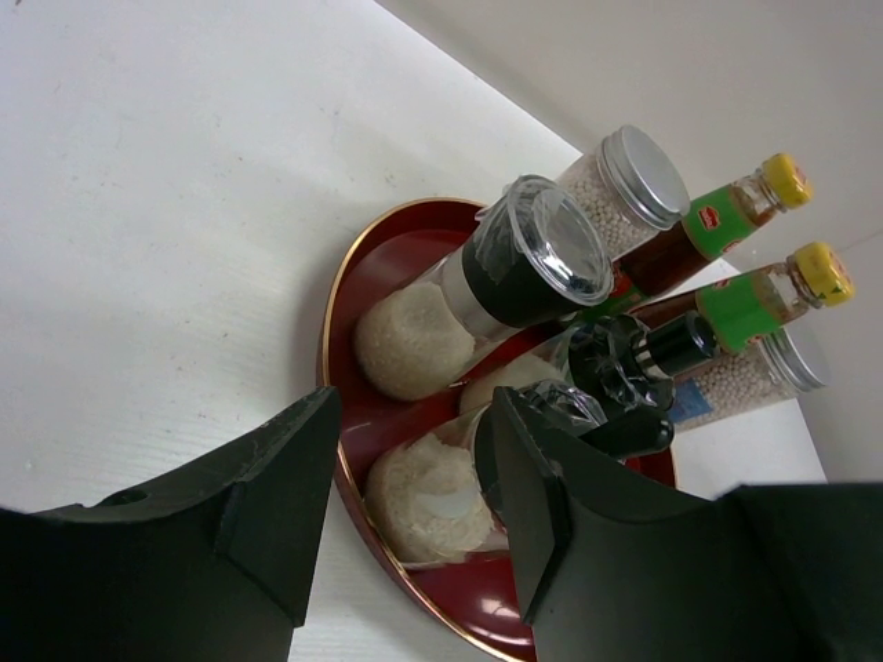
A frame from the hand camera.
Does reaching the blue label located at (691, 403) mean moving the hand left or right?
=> right
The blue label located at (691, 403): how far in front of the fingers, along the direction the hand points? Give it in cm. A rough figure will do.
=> 11 cm forward.
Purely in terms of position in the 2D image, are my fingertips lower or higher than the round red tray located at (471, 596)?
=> The fingertips are higher in the 2D image.
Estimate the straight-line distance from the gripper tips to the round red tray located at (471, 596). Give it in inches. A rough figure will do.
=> Estimated at 7 in.
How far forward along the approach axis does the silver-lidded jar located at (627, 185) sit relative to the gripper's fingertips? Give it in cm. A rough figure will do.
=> Estimated 14 cm.
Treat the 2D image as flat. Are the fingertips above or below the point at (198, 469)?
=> In the 2D image, the fingertips are above the point at (198, 469).
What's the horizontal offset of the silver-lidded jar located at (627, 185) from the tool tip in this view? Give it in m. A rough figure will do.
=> I'd say 0.10 m right.
